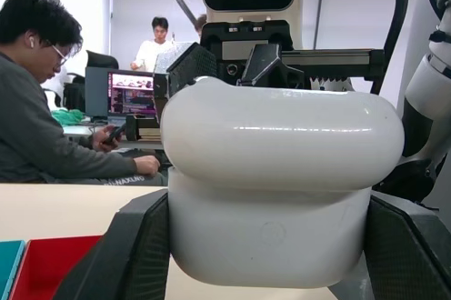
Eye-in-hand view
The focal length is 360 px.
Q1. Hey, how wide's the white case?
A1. 5.0 centimetres

